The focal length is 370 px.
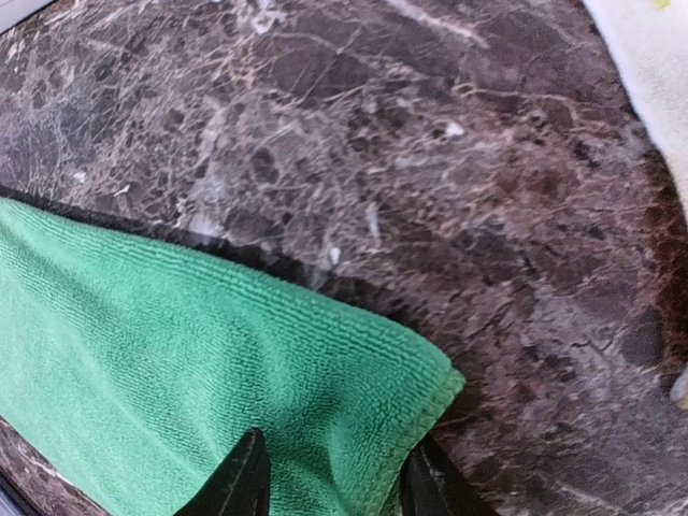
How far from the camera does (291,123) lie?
9.7 cm

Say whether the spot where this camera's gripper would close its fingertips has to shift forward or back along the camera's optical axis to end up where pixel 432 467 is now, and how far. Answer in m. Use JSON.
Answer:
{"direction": "back", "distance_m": 0.022}

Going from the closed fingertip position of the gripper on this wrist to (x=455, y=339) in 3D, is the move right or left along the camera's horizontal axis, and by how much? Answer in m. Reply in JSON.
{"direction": "right", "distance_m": 0.031}

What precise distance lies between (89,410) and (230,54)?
0.15 metres

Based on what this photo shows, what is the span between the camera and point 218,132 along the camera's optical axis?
0.340 ft

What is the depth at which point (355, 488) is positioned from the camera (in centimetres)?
8.7

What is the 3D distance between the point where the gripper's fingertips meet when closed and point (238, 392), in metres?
0.03

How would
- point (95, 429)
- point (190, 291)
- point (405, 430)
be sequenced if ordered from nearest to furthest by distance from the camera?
1. point (405, 430)
2. point (190, 291)
3. point (95, 429)

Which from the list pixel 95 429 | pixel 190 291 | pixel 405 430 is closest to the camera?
pixel 405 430

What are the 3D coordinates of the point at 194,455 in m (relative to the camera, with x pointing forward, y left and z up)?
(0.109, 0.049, -0.068)

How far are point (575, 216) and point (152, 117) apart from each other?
133 mm

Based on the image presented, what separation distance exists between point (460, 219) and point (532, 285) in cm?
2.5

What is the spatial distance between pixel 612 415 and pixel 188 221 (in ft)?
0.46

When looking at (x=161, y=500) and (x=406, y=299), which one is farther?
(x=161, y=500)

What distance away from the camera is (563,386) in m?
0.08

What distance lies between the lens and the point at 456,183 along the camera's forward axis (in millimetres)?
87

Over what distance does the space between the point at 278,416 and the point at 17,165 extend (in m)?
0.18

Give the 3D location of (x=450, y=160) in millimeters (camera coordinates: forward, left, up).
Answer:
(87, -29, 24)

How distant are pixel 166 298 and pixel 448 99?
0.10 m

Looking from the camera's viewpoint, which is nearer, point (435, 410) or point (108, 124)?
point (435, 410)

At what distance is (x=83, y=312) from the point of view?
0.391 ft

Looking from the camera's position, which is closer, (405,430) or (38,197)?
(405,430)

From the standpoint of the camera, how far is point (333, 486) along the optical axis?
0.306 ft

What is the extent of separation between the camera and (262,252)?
0.10m

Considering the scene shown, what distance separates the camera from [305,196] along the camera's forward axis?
98 millimetres

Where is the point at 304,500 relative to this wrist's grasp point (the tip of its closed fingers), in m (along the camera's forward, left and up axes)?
(0.003, 0.009, -0.023)

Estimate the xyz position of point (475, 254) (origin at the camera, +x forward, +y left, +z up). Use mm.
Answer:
(87, -35, 1)
